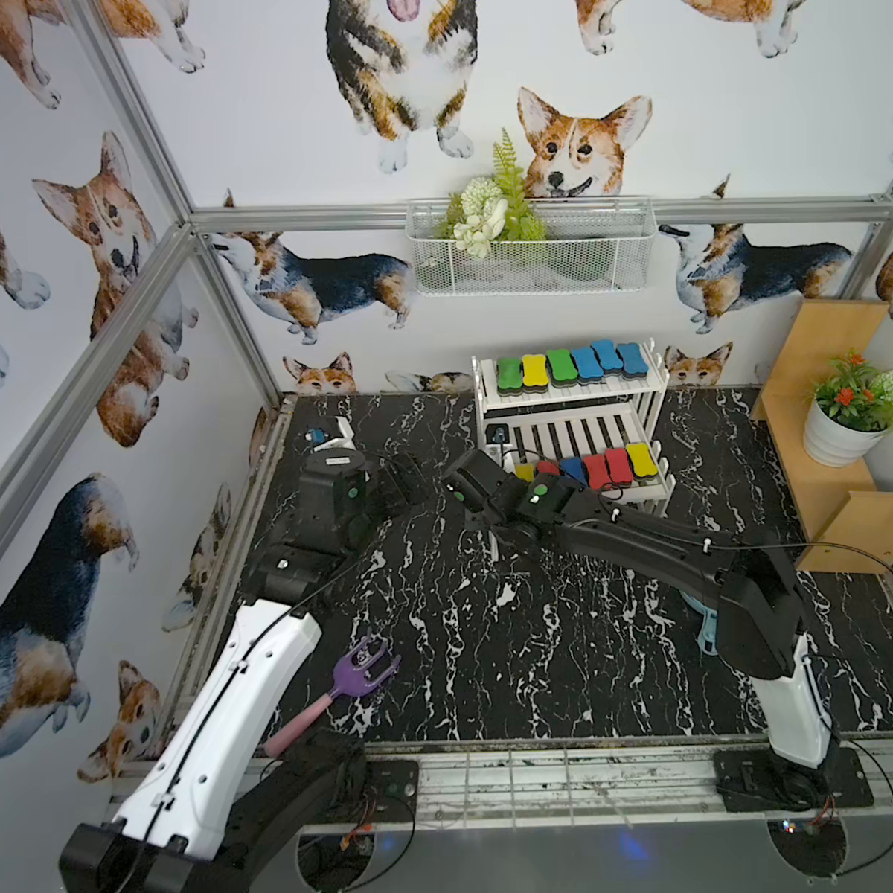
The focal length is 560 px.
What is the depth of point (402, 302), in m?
1.098
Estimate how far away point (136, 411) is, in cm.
81.3
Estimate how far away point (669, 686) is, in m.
0.845
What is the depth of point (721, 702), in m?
0.828
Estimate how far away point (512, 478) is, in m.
0.667
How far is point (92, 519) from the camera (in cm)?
72.3
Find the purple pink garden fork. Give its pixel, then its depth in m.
(352, 677), 0.852 m
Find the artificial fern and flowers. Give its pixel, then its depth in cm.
(486, 213), 80.7 cm
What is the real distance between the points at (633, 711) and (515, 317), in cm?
74.4
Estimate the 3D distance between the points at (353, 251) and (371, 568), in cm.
57.2
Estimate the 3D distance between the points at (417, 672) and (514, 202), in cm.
71.9
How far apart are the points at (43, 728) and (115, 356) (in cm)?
45.4
